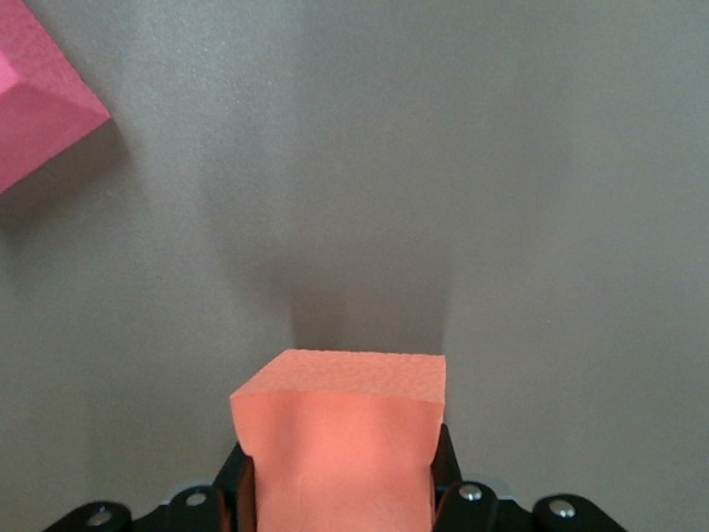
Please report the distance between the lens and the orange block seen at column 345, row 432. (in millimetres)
139
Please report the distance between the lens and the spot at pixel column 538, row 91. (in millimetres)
199
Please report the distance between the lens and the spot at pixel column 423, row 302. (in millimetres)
209
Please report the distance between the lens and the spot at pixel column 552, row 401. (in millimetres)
219
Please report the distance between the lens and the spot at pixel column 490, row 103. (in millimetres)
198
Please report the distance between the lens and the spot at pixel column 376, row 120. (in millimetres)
196
